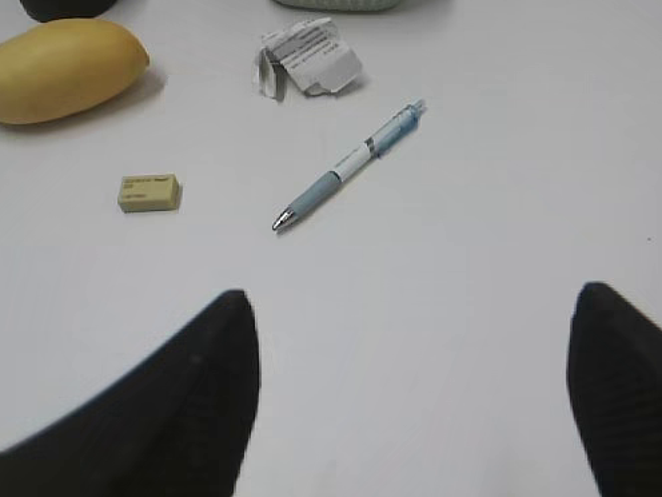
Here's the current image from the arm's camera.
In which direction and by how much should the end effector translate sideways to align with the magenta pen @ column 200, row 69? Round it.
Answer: Not in frame.
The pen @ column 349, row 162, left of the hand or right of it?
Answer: Left.
